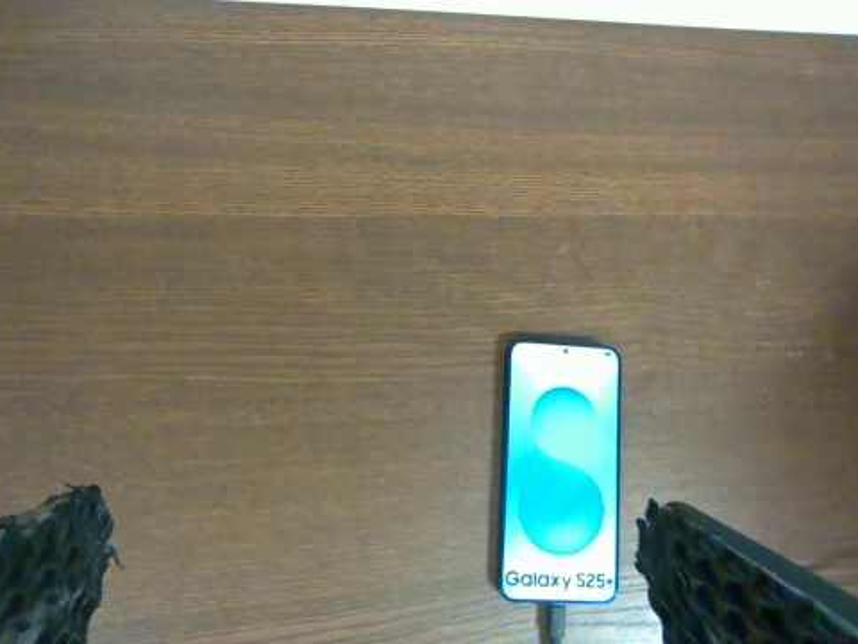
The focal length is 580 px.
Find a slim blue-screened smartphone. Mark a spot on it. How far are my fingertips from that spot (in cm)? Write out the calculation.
Where the fingertips would meet: pixel (379, 528), depth ≈ 9.5 cm
Slim blue-screened smartphone: pixel (565, 374), depth ≈ 37.1 cm
Forward = object depth - fingertip depth = 37.1 - 9.5 = 27.6 cm
Right of the fingertips ≈ 11.6 cm
Down from the fingertips ≈ -0.1 cm
Straight-line distance = √(forward² + right² + down²) = √(27.6² + 11.6² + (-0.1)²) = 29.9 cm
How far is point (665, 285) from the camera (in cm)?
40.1
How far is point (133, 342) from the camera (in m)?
0.346
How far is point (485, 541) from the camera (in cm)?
35.8
